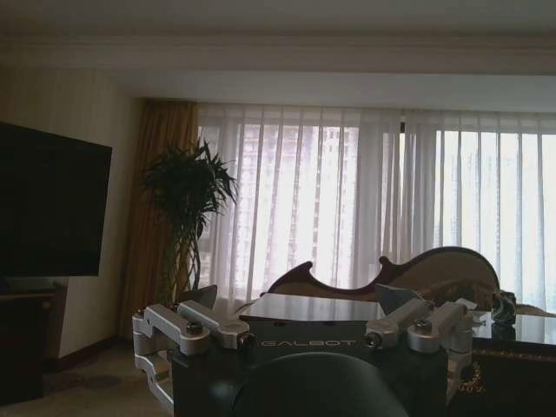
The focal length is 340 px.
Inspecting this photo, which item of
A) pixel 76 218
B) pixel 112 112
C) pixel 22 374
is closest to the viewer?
pixel 22 374

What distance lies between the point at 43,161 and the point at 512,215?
3660 mm

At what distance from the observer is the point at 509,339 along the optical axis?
856 millimetres

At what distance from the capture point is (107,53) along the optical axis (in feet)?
8.246

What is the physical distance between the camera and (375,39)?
7.601 feet

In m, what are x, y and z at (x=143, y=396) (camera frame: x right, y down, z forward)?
(-0.864, 1.173, 2.154)

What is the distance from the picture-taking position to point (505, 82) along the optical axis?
236.3 cm

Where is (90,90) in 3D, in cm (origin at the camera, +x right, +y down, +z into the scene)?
(-140.5, -90.0, 252.7)

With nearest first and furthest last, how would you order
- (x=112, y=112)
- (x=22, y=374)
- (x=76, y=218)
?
(x=22, y=374)
(x=76, y=218)
(x=112, y=112)

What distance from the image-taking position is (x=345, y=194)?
10.312 ft

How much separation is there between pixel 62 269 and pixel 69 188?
0.533 metres

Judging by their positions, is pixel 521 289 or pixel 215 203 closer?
pixel 215 203

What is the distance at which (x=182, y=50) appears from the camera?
2.465 meters

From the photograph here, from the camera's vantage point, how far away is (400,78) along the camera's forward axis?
2.411m

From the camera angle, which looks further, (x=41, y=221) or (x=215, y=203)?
(x=215, y=203)

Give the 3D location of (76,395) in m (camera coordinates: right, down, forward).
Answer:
(-1.265, 1.142, 2.104)

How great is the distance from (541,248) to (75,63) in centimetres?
407.3

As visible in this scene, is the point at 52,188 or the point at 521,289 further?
the point at 521,289

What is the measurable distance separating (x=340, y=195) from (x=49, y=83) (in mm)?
2499

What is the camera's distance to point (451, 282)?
7.206ft

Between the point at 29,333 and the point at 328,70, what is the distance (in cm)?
250.8

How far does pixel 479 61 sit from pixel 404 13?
2.089 ft

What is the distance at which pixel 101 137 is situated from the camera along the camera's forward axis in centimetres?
266.6
